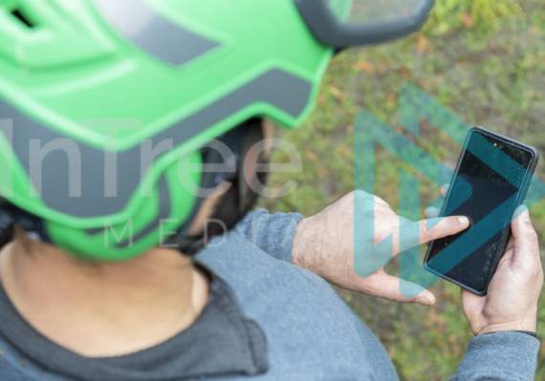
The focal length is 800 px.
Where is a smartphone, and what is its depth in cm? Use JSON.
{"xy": [483, 205], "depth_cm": 74.0}
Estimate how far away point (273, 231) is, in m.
0.767
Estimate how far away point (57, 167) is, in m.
0.498
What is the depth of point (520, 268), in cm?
70.9
